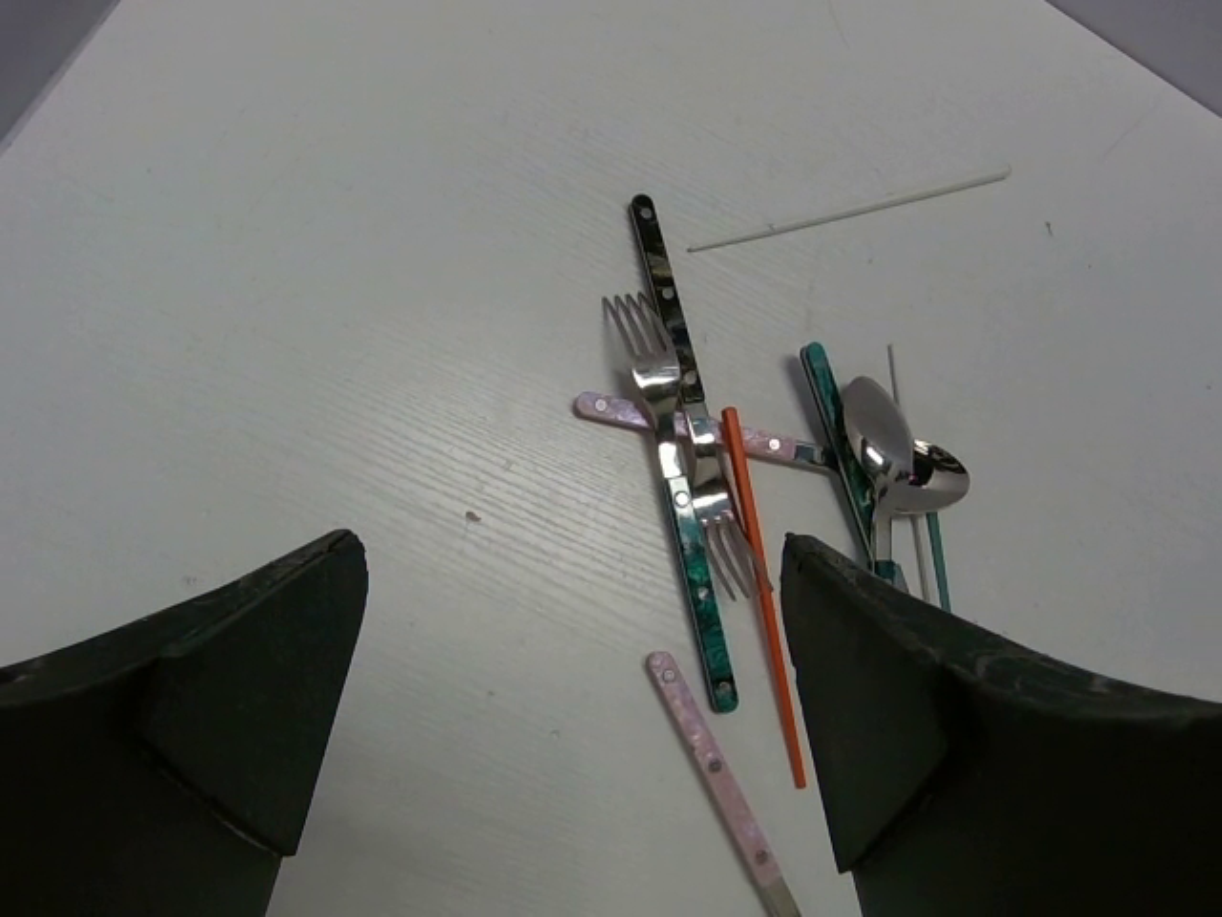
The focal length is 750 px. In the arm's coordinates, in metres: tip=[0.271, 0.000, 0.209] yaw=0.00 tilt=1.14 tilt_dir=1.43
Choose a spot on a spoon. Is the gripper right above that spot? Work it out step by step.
Spoon: pixel (898, 459)
Going straight down, the gripper lands at: (456, 601)
Offset right in the image ≈ 0.217 m
Offset up in the image ≈ 0.074 m
Image right, in the arm's axes = (cos(yaw), sin(yaw)) = (cos(0.00), sin(0.00)) = (1.000, 0.000)
Image up, in the arm's axes = (-sin(yaw), cos(yaw)) = (0.000, 1.000)
Move = offset right · image right + offset up · image up = 0.217 · (1.000, 0.000) + 0.074 · (0.000, 1.000) = (0.217, 0.074) m
Goal = tip + move = (0.271, 0.000) + (0.217, 0.074) = (0.488, 0.074) m
Length of the move = √(0.217² + 0.074²) = 0.229 m
Lined up (within 0.02 m)? 0.229 ≥ 0.02, so no
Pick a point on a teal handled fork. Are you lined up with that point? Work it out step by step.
Teal handled fork: pixel (678, 507)
Going straight down, the gripper lands at: (456, 601)
Offset right in the image ≈ 0.101 m
Offset up in the image ≈ 0.046 m
Image right, in the arm's axes = (cos(yaw), sin(yaw)) = (cos(0.00), sin(0.00)) = (1.000, 0.000)
Image up, in the arm's axes = (-sin(yaw), cos(yaw)) = (0.000, 1.000)
Move = offset right · image right + offset up · image up = 0.101 · (1.000, 0.000) + 0.046 · (0.000, 1.000) = (0.101, 0.046) m
Goal = tip + move = (0.271, 0.000) + (0.101, 0.046) = (0.372, 0.046) m
Length of the move = √(0.101² + 0.046²) = 0.111 m
Lined up (within 0.02 m)? 0.111 ≥ 0.02, so no
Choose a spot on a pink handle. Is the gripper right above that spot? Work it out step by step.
Pink handle: pixel (707, 774)
Going straight down, the gripper lands at: (456, 601)
Offset right in the image ≈ 0.117 m
Offset up in the image ≈ -0.076 m
Image right, in the arm's axes = (cos(yaw), sin(yaw)) = (cos(0.00), sin(0.00)) = (1.000, 0.000)
Image up, in the arm's axes = (-sin(yaw), cos(yaw)) = (0.000, 1.000)
Move = offset right · image right + offset up · image up = 0.117 · (1.000, 0.000) + (-0.076) · (0.000, 1.000) = (0.117, -0.076) m
Goal = tip + move = (0.271, 0.000) + (0.117, -0.076) = (0.388, -0.076) m
Length of the move = √(0.117² + (-0.076)²) = 0.140 m
Lined up (within 0.02 m)? 0.140 ≥ 0.02, so no
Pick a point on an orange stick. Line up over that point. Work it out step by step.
Orange stick: pixel (760, 591)
Going straight down, the gripper lands at: (456, 601)
Offset right in the image ≈ 0.147 m
Offset up in the image ≈ 0.008 m
Image right, in the arm's axes = (cos(yaw), sin(yaw)) = (cos(0.00), sin(0.00)) = (1.000, 0.000)
Image up, in the arm's axes = (-sin(yaw), cos(yaw)) = (0.000, 1.000)
Move = offset right · image right + offset up · image up = 0.147 · (1.000, 0.000) + 0.008 · (0.000, 1.000) = (0.147, 0.008) m
Goal = tip + move = (0.271, 0.000) + (0.147, 0.008) = (0.418, 0.008) m
Length of the move = √(0.147² + 0.008²) = 0.147 m
Lined up to begin with (within 0.02 m)? 0.147 ≥ 0.02, so no
